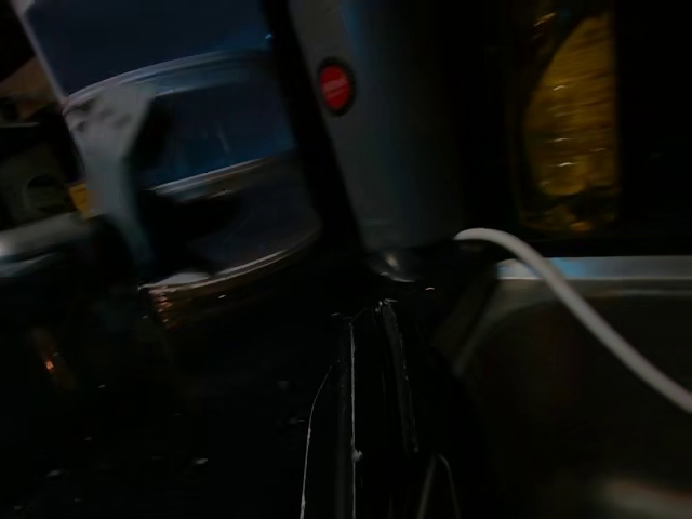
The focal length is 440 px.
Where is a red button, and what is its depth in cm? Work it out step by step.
Location: (336, 84)
Opposite edges: (336, 65), (336, 110)
Size in pixels = 110 - 65 = 45 px
Real size ~ 3.6 cm
Depth = focal length * real size / size in pixels = 440 * 3.6 / 45 = 35.2 cm
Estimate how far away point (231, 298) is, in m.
0.41
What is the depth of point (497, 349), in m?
0.31
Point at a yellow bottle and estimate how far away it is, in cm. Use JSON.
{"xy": [569, 109], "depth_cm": 34.8}
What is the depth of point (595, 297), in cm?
32.2
